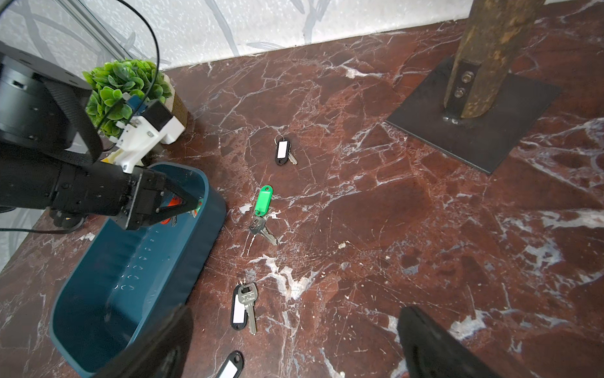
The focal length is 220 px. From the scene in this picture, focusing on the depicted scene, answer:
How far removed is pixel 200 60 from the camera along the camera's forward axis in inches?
23.86

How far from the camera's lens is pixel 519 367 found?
189 mm

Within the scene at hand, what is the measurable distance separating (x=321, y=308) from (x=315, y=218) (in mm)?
102

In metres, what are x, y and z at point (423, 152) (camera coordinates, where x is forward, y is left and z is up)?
(0.297, -0.162, 0.045)

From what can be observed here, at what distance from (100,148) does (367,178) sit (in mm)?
307

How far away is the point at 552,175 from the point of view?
24.5cm

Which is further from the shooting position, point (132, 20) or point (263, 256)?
point (132, 20)

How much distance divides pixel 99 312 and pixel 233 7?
1.954ft

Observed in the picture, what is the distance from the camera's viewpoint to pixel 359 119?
0.351m

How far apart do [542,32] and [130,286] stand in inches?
27.77

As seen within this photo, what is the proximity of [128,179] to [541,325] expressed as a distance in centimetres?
42.9

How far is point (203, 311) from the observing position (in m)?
0.284

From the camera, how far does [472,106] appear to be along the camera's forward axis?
275 mm

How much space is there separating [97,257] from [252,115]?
0.330m

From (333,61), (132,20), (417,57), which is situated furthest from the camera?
(132,20)

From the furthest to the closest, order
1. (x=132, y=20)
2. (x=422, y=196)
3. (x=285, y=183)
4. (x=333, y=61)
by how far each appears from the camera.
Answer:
(x=132, y=20) → (x=333, y=61) → (x=285, y=183) → (x=422, y=196)

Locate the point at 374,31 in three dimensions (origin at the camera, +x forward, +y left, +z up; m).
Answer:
(0.445, -0.146, 0.294)

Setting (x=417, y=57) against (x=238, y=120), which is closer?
(x=417, y=57)

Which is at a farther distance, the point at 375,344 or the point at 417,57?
the point at 417,57

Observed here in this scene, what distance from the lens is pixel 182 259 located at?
0.858ft

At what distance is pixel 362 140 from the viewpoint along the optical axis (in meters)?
0.332

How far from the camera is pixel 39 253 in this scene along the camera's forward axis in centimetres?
43.2

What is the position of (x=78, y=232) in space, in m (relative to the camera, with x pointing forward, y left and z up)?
(0.425, 0.454, -0.082)
